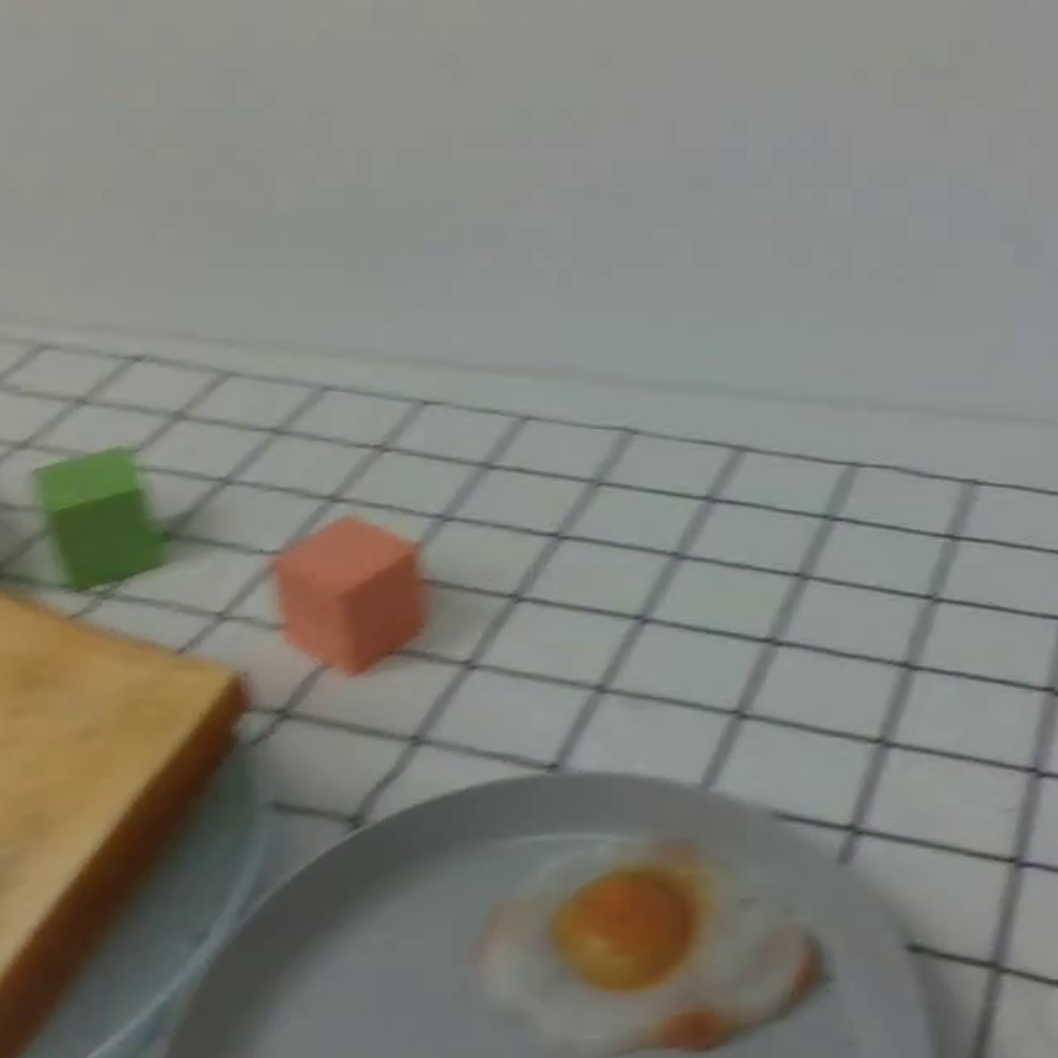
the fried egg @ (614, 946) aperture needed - 0.090 m
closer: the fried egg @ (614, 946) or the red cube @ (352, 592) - the fried egg
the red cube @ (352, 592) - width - 0.052 m
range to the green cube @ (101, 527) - 0.551 m
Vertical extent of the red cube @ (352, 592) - 0.036 m
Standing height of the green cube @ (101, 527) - 0.036 m
